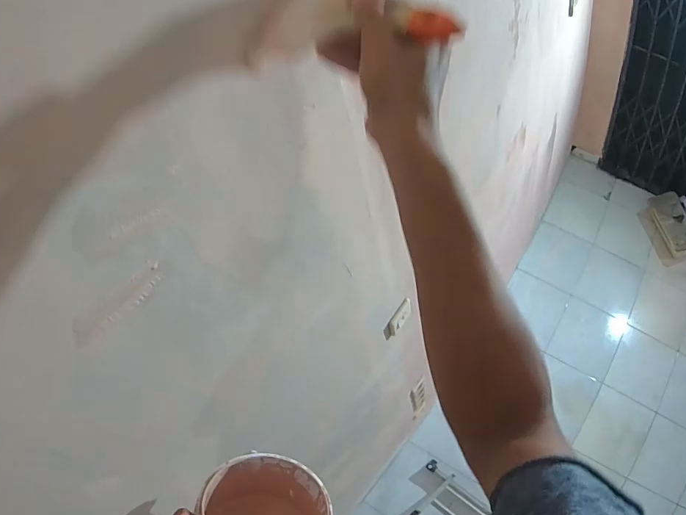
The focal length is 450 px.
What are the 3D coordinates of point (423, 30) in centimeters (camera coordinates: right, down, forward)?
(5.8, -15.4, 28.1)

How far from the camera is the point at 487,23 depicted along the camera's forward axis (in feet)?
2.707

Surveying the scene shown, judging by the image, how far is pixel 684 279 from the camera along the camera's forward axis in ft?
7.100

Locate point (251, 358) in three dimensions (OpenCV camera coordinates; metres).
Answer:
(-0.126, 0.142, 0.619)

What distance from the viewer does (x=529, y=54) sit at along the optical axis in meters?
1.147

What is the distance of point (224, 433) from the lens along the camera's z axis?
65.0 centimetres

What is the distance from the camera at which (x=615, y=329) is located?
2.361 meters

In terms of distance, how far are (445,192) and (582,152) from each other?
10.264ft

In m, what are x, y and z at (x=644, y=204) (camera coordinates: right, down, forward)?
(2.044, -0.317, 2.541)

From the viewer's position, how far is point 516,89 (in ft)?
3.823

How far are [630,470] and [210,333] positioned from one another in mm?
2409

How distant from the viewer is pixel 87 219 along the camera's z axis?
32.1 centimetres

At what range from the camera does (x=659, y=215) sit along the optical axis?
7.934ft

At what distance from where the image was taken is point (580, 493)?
8.90 inches

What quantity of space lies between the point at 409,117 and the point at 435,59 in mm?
48

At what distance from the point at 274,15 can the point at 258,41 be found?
3.0 centimetres
